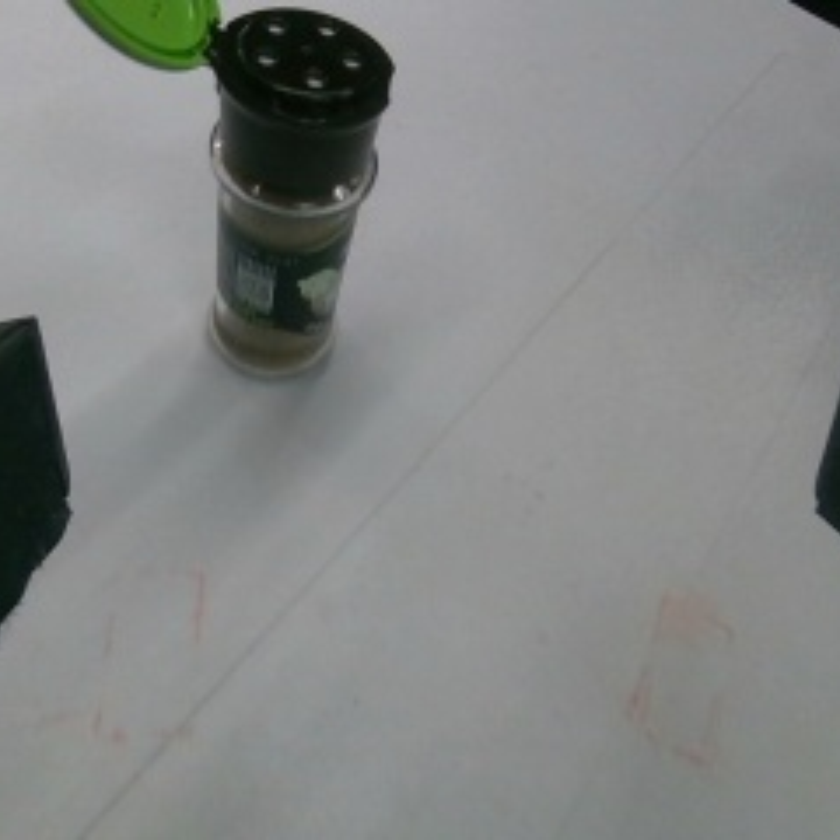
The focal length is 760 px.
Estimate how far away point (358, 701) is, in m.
0.20
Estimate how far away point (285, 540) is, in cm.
22.0
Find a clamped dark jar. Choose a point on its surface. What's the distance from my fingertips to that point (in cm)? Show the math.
Where the fingertips would meet: at (429, 387), depth: about 10.8 cm
Clamped dark jar: at (306, 71), depth: about 17.1 cm
Ahead = object depth - fingertip depth = 17.1 - 10.8 = 6.3 cm
Right of the fingertips: about -2.5 cm
Down from the fingertips: about -7.4 cm
Distance = sqrt(ahead^2 + right^2 + down^2) = sqrt(6.3^2 + (-2.5)^2 + (-7.4)^2) = 10.0 cm
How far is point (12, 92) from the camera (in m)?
0.29
